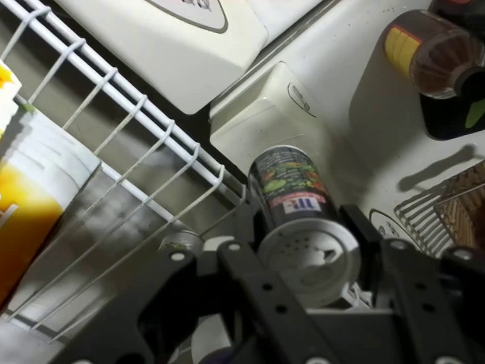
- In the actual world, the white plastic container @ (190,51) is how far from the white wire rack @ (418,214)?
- approx. 47.9 centimetres
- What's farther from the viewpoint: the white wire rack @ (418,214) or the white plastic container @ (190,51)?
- the white wire rack
